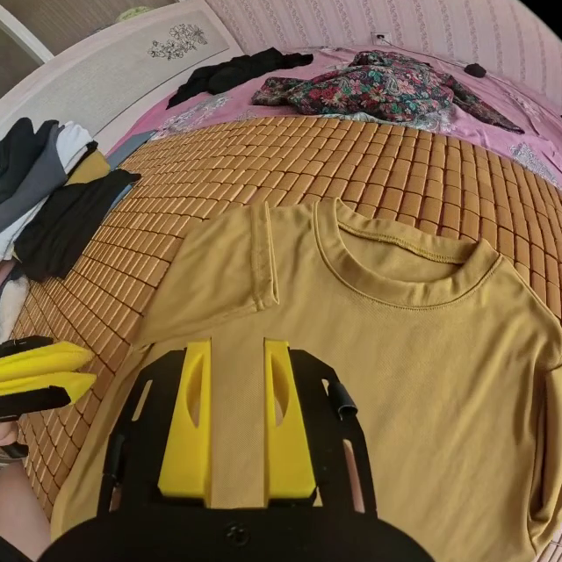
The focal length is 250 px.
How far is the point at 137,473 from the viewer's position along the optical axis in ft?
0.145

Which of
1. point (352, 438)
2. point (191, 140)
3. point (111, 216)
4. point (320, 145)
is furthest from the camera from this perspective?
point (191, 140)

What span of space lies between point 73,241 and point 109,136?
2.133 ft

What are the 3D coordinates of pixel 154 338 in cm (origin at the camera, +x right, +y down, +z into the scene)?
(-12.3, 5.3, 21.6)

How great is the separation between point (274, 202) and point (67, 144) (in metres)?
0.416

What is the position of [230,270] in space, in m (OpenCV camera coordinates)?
(-0.050, -0.011, 0.246)

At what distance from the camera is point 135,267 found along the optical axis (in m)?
0.297

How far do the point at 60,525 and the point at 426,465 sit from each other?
38.9 cm

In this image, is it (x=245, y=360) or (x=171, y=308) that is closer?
(x=245, y=360)

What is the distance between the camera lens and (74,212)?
0.369 m

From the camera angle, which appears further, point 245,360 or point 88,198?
point 88,198

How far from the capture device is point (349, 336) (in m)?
0.185

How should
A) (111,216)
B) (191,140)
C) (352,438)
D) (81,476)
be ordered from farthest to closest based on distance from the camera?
(191,140) → (111,216) → (81,476) → (352,438)

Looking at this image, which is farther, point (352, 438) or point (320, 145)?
point (320, 145)

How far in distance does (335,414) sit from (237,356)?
5.25 inches

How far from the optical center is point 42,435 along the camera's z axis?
18.5 cm

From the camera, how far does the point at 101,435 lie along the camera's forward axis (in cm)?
17.0

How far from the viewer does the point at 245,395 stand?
0.570ft

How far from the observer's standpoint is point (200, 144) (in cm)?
47.4

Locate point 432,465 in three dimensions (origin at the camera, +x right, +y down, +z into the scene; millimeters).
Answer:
(109, 112, 120)

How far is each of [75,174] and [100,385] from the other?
0.424 m

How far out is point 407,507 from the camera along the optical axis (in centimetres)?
10.7

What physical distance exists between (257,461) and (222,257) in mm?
197
